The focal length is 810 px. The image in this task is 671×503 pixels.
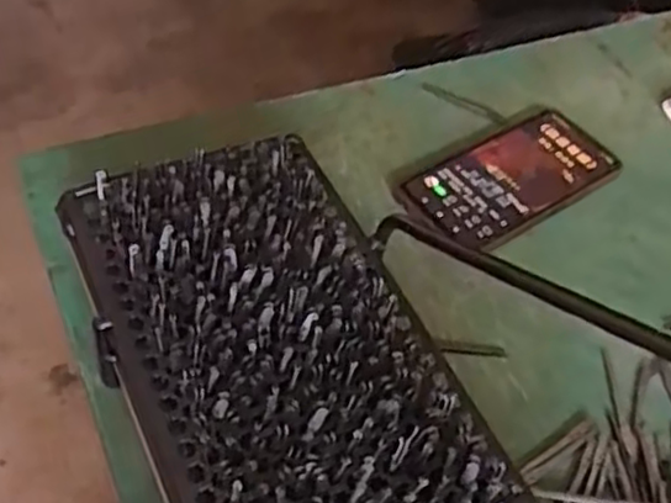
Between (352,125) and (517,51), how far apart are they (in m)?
0.177

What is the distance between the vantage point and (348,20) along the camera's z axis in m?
1.745

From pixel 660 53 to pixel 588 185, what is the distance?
19.1 cm

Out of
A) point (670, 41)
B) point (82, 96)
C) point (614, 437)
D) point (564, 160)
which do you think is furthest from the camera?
point (82, 96)

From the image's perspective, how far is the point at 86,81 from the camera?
140.8 cm

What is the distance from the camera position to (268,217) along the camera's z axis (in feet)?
1.382

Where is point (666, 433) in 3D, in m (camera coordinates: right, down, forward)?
(0.186, 0.103, 0.467)

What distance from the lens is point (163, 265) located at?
1.321 ft

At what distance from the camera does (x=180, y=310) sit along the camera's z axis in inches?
15.25

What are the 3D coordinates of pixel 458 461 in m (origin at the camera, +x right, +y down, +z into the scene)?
(0.052, 0.090, 0.349)

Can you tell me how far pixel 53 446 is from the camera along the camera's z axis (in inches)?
40.44

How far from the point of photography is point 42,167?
0.523m

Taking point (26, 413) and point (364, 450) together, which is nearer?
point (364, 450)

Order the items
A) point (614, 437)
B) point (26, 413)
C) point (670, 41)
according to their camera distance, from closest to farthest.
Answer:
point (614, 437) < point (670, 41) < point (26, 413)

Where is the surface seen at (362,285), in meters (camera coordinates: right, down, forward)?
(0.013, 0.017, 0.399)

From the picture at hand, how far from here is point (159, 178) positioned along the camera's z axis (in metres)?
0.428

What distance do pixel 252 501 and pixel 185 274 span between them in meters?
0.113

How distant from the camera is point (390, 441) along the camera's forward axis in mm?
350

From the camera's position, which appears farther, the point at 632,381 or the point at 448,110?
the point at 448,110

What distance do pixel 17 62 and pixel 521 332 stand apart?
1187mm

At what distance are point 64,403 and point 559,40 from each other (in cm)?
78.6

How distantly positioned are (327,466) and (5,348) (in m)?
0.875

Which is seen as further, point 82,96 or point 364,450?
point 82,96
